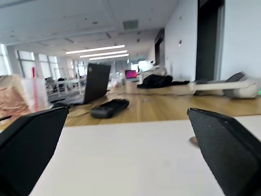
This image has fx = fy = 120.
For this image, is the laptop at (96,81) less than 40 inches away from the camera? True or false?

True

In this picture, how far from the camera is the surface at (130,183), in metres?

0.189 metres

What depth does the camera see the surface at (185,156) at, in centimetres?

23.1 centimetres

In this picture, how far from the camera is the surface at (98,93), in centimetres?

87.4 centimetres

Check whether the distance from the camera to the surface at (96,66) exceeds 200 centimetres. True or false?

False

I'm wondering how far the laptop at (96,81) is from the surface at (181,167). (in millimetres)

716 millimetres

